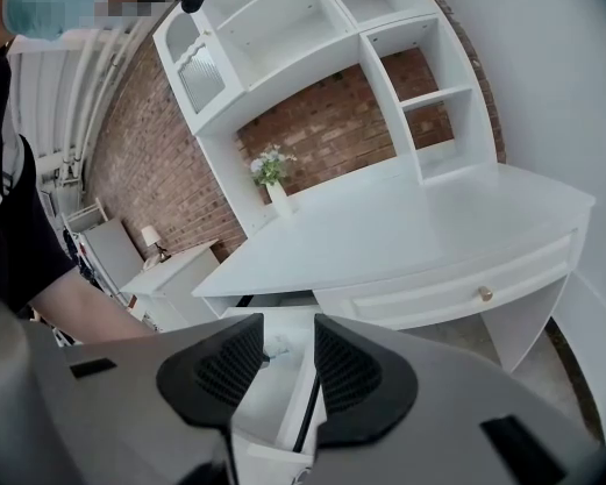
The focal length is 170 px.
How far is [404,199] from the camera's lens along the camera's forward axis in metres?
0.465

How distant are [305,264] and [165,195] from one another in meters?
1.498

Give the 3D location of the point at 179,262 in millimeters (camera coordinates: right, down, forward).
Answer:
(-900, 160, 1115)

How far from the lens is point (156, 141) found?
96.8 centimetres

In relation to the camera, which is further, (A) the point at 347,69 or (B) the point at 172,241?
(B) the point at 172,241

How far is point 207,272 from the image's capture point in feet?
3.718

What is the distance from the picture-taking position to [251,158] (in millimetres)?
894

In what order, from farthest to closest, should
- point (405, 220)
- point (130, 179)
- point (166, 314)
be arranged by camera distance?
point (130, 179) > point (166, 314) > point (405, 220)

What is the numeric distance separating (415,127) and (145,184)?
205.8 centimetres

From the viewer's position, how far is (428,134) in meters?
0.629

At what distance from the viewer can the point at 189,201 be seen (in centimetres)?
117.4

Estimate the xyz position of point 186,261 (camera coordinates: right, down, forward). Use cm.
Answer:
(-79.3, 14.0, 105.8)

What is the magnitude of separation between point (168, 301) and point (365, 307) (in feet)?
3.565

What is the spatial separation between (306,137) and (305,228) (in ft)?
1.653

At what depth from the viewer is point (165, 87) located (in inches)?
29.09

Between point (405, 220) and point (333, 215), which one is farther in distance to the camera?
point (333, 215)

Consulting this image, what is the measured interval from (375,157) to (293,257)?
650mm

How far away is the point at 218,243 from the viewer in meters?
1.311

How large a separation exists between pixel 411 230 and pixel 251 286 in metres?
0.366

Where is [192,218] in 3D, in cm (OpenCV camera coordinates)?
(-88.9, -18.8, 124.7)

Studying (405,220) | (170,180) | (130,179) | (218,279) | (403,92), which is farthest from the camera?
(130,179)

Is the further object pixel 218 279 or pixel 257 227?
pixel 257 227

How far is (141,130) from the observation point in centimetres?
94.4
